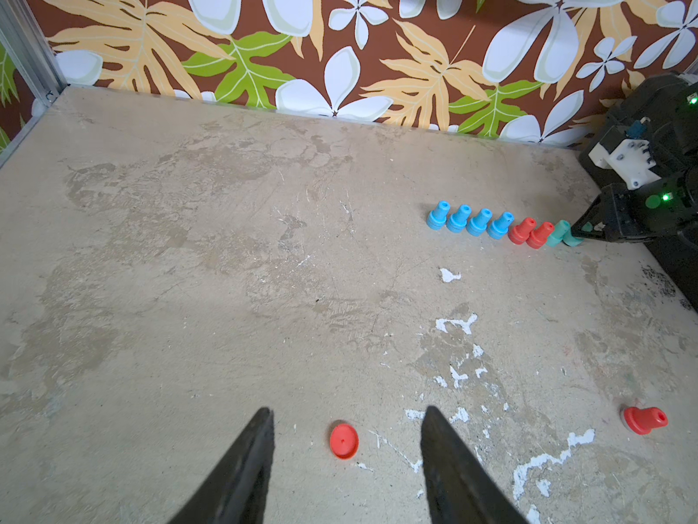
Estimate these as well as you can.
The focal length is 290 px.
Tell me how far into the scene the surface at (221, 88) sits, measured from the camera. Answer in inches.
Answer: I'd estimate 20.8 inches.
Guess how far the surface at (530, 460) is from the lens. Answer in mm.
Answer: The depth is 296 millimetres.
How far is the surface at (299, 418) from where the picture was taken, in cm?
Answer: 27.6 centimetres from the camera.
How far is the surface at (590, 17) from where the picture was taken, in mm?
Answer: 505 millimetres from the camera.
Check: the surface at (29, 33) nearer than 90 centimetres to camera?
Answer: Yep.
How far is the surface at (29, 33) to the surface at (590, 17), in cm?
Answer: That's roughly 89.5 centimetres.
